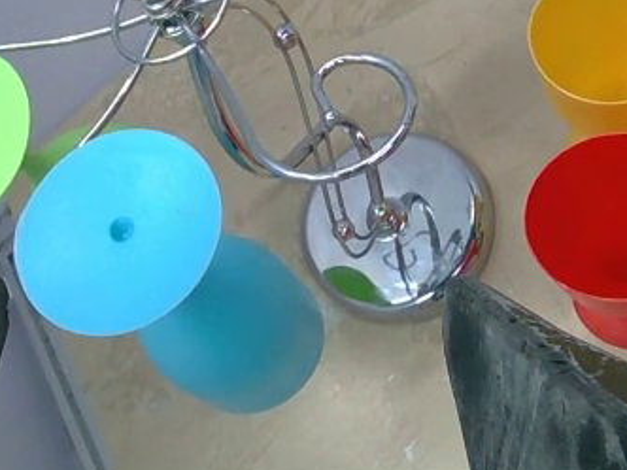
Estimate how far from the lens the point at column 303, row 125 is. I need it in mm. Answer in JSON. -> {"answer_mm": 634}
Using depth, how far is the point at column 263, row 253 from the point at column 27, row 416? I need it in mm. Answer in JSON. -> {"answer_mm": 423}
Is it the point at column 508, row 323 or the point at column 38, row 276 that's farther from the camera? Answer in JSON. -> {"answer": "point at column 38, row 276"}
